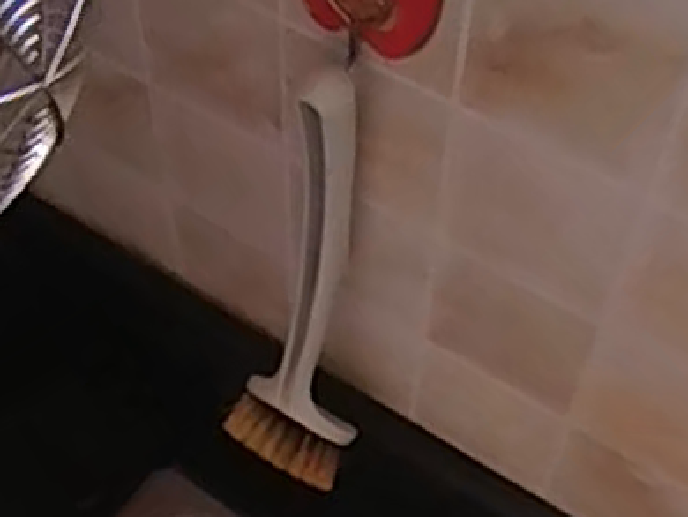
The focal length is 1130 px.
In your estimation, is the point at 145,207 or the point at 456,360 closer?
the point at 456,360

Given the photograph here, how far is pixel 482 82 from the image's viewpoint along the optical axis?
378 millimetres

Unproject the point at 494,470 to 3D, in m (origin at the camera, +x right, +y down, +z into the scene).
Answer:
(0.075, 0.105, 0.557)

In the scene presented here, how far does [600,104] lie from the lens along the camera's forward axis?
1.159 feet

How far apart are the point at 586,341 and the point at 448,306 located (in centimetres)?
6.7

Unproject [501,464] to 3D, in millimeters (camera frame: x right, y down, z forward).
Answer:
(77, 101, 550)

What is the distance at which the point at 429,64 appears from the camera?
389mm

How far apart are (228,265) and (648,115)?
1.015 feet

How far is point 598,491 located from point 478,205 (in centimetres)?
16.7

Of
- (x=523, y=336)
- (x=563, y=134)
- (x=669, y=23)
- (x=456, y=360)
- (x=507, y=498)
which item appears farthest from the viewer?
(x=507, y=498)

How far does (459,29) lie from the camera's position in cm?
36.7

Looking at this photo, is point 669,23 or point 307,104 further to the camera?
point 307,104

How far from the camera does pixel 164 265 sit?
0.62m

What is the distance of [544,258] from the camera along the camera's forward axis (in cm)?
42.5

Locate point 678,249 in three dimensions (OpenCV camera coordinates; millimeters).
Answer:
(111, -3, 372)

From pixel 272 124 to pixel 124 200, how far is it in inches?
6.15

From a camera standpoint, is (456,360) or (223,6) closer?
(223,6)

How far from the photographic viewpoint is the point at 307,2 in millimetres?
398

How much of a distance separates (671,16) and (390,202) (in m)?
0.16

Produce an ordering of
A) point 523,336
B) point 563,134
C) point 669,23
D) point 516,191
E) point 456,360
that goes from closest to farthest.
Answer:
1. point 669,23
2. point 563,134
3. point 516,191
4. point 523,336
5. point 456,360

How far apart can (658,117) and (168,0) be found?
0.662 feet

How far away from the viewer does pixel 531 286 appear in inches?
17.46

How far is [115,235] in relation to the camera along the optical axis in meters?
0.62
